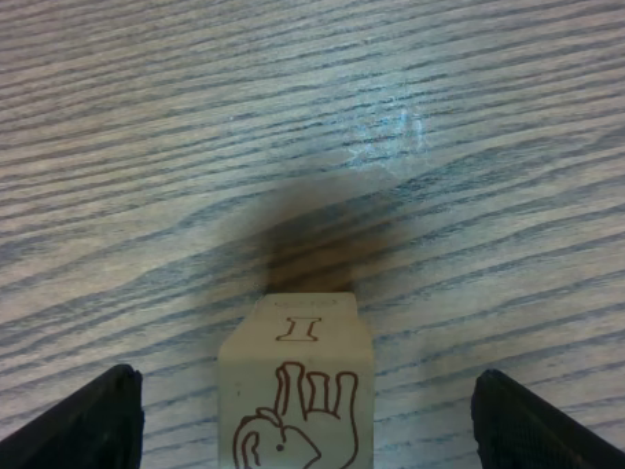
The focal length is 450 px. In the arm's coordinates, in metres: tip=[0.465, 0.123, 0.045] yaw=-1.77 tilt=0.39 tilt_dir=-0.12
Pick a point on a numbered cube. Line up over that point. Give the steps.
Numbered cube: at (296, 358)
Where the gripper would land: (316, 391)
Gap right in the picture ≈ -0.004 m
Gap up in the picture ≈ 0.010 m
Picture right, in the arm's axes = (cos(yaw), sin(yaw)) = (cos(-1.77), sin(-1.77)) = (-0.198, -0.980)
Picture up, in the arm's axes = (-sin(yaw), cos(yaw)) = (0.980, -0.198)
Move = gap right · picture right + gap up · picture up = -0.004 · (-0.198, -0.980) + 0.010 · (0.980, -0.198) = (0.011, 0.002) m
New position = tip + move = (0.465, 0.123) + (0.011, 0.002) = (0.476, 0.125) m
Distance to move = √(0.011² + 0.002²) = 0.011 m
Already lined up (within 0.02 m)? 0.011 < 0.02, so yes
